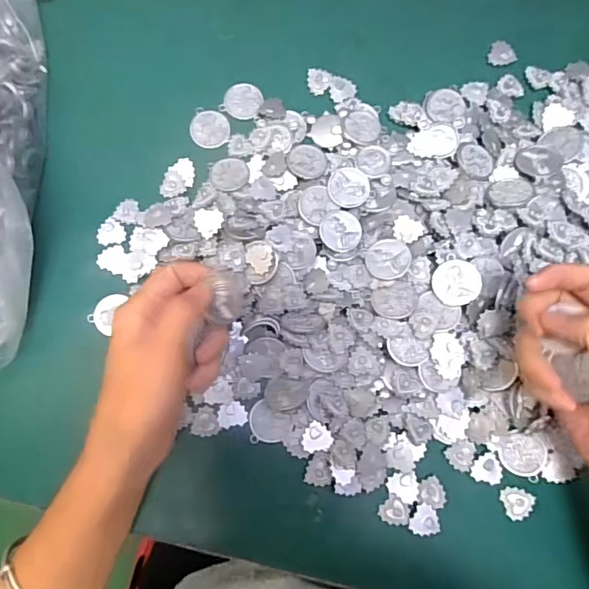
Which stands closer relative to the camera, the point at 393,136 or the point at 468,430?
the point at 468,430

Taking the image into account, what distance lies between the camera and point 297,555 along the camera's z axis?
1.106ft

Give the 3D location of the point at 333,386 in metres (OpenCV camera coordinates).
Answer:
(0.025, 0.062, 0.349)

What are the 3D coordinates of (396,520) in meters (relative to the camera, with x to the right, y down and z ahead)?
(0.064, 0.145, 0.340)

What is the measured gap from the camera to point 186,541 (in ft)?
1.08

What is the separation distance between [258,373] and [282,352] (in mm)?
23

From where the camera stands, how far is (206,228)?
35.6cm

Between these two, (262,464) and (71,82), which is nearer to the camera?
(262,464)

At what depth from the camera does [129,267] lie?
35.3 centimetres

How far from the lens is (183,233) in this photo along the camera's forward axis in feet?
1.18

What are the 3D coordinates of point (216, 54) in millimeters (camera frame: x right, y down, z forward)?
(-64, -194, 423)

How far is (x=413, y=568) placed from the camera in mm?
336

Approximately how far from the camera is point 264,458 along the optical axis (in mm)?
343

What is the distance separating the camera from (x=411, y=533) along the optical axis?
0.34 metres

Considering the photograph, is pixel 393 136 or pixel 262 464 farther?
pixel 393 136

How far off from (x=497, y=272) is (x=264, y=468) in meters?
0.20

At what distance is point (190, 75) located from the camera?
421 mm

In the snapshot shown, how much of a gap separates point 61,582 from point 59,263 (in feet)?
0.69

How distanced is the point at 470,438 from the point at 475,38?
0.988 ft

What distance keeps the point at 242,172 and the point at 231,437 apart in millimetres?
187

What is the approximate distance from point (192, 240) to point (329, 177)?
10.7cm
